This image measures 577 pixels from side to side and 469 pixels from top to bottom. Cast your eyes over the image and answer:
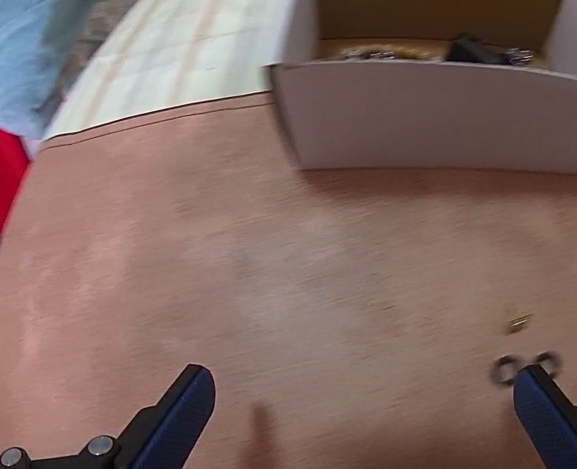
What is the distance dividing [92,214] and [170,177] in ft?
0.19

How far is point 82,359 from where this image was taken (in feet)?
0.56

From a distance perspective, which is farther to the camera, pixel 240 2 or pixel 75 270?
pixel 240 2

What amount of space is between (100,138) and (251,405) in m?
0.21

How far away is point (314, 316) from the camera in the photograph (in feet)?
0.51

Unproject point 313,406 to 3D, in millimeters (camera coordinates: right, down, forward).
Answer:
(8, 70, 141)

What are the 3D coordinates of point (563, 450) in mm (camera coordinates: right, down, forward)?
(64, 52, 59)

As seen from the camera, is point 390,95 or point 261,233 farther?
point 261,233

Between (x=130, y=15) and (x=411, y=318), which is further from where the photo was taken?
(x=130, y=15)

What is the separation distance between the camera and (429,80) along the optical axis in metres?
0.12

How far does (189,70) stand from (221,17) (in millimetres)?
72

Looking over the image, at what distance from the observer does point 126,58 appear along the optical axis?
281mm

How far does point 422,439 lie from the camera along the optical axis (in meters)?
0.12

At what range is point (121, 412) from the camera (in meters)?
0.15

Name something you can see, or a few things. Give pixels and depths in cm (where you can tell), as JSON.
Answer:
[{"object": "rings", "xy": [503, 370]}, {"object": "white box", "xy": [456, 123], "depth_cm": 14.2}]

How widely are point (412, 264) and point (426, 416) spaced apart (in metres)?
0.07

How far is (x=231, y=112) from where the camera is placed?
22.0 cm

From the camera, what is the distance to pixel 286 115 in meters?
0.15
